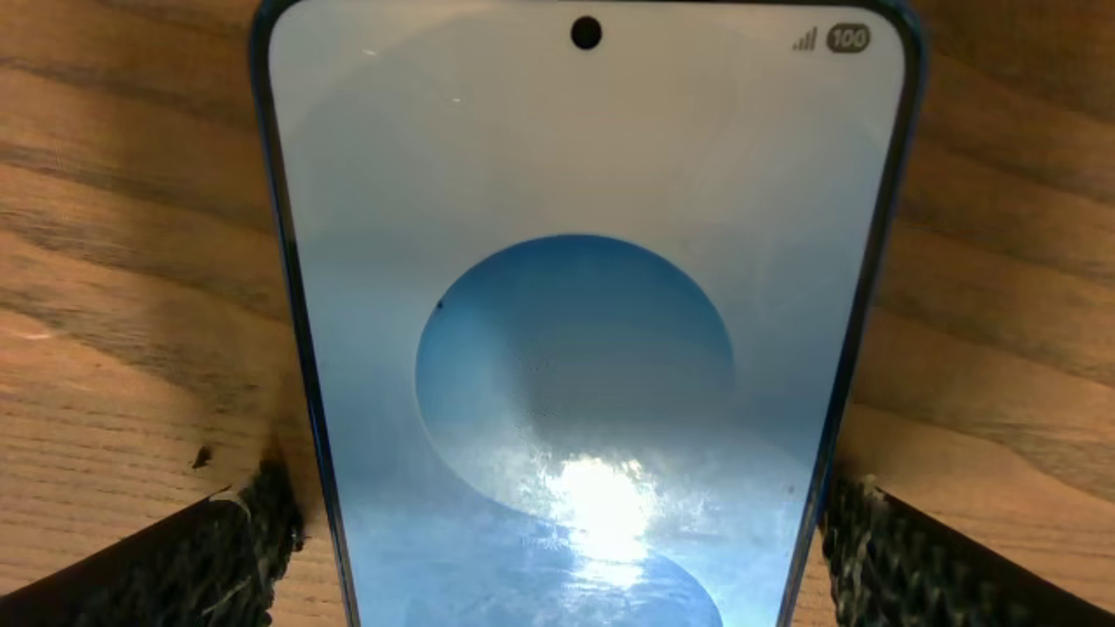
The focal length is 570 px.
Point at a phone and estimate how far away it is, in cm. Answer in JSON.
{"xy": [586, 176], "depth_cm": 6.6}
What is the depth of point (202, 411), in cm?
8.8
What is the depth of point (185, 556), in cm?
7.3
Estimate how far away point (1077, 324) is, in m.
0.084
